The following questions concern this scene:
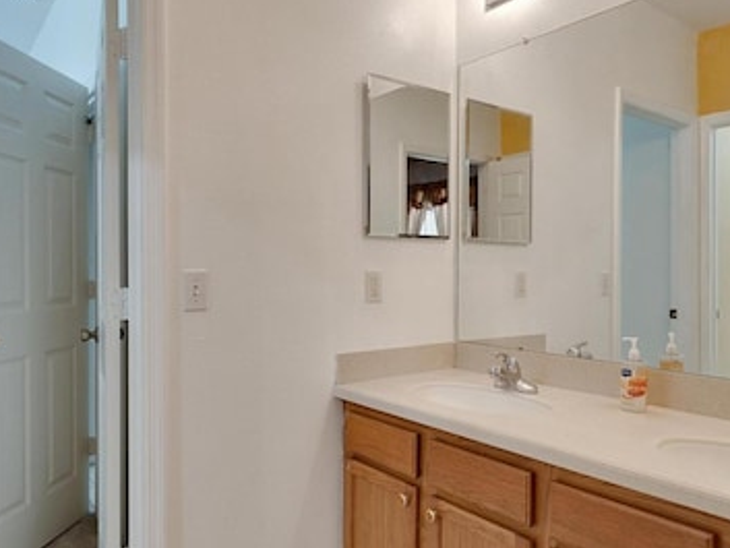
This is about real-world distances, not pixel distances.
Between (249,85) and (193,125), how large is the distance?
9.2 inches

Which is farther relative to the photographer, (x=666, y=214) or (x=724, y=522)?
(x=666, y=214)

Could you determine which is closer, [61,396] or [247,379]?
[247,379]

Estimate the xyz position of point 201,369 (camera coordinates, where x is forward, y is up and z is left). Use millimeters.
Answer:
(1665, -279, 485)

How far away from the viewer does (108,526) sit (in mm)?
1694

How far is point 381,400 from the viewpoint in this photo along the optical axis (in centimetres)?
174

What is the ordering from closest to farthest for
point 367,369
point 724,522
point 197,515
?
point 724,522, point 197,515, point 367,369

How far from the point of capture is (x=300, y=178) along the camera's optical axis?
1859 mm

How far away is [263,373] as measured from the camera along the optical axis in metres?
1.78

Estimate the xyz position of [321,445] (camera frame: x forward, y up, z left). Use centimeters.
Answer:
(193, -58, 15)

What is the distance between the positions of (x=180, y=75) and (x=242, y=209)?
43 centimetres

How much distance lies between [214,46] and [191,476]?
1.28 metres

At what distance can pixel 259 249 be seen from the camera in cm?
177

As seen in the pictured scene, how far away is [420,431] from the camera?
5.40 feet

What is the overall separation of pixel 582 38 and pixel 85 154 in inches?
93.2

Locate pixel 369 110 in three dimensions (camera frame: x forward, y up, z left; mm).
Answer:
(2014, 590, -13)

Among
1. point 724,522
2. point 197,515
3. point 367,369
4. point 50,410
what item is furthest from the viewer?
point 50,410

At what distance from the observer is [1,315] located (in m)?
2.21

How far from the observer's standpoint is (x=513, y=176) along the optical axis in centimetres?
214

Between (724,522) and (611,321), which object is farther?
(611,321)

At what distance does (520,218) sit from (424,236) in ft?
1.19

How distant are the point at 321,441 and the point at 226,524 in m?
0.39

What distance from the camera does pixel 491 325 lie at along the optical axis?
7.14ft
